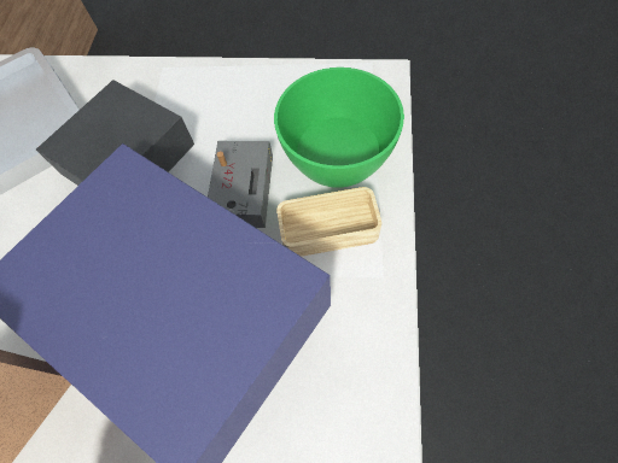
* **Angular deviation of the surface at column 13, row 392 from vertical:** 0°
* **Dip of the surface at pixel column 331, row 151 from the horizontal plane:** 0°
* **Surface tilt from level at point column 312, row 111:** 69°
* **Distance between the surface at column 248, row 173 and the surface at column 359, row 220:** 4 in
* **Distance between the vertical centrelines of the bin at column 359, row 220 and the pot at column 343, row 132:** 3 in
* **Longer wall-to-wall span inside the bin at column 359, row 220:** 3 in
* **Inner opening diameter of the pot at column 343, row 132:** 4 in
